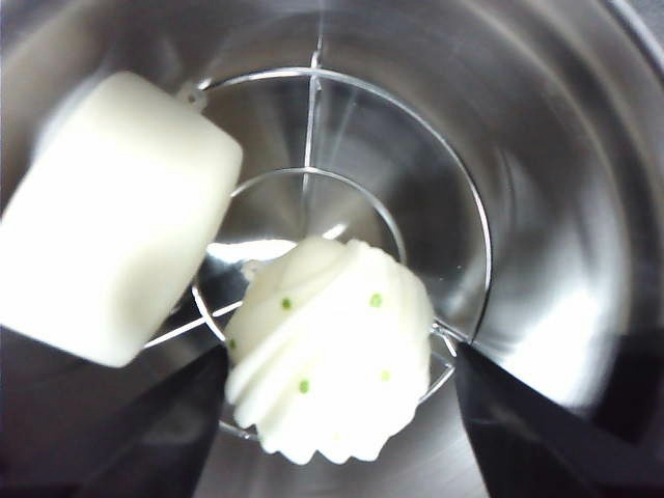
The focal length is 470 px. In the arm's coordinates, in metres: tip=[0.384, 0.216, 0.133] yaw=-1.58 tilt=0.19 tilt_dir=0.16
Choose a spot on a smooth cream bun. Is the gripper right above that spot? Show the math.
Smooth cream bun: at (115, 218)
Where the gripper would land: (344, 359)
Error right in the picture ≈ -0.042 m
Error up in the picture ≈ 0.041 m
Picture right, in the arm's axes = (cos(yaw), sin(yaw)) = (cos(-1.58), sin(-1.58)) = (-0.009, -1.000)
Picture up, in the arm's axes = (-sin(yaw), cos(yaw)) = (1.000, -0.009)
Move = error right · picture right + error up · picture up = -0.042 · (-0.009, -1.000) + 0.041 · (1.000, -0.009) = (0.041, 0.042) m
New position = tip + move = (0.384, 0.216) + (0.041, 0.042) = (0.425, 0.258) m
Distance to move = √(0.041² + 0.042²) = 0.059 m
Lined up (within 0.02 m)? 0.059 ≥ 0.02, so no
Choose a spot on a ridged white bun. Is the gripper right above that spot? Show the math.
Ridged white bun: at (322, 311)
Where the gripper would land: (344, 359)
Error right in the picture ≈ -0.004 m
Error up in the picture ≈ 0.020 m
Picture right, in the arm's axes = (cos(yaw), sin(yaw)) = (cos(-1.58), sin(-1.58)) = (-0.009, -1.000)
Picture up, in the arm's axes = (-sin(yaw), cos(yaw)) = (1.000, -0.009)
Move = error right · picture right + error up · picture up = -0.004 · (-0.009, -1.000) + 0.020 · (1.000, -0.009) = (0.020, 0.004) m
New position = tip + move = (0.384, 0.216) + (0.020, 0.004) = (0.404, 0.220) m
Distance to move = √(0.020² + 0.004²) = 0.02040 m
Lined up (within 0.02 m)? 0.02040 ≥ 0.02, so no
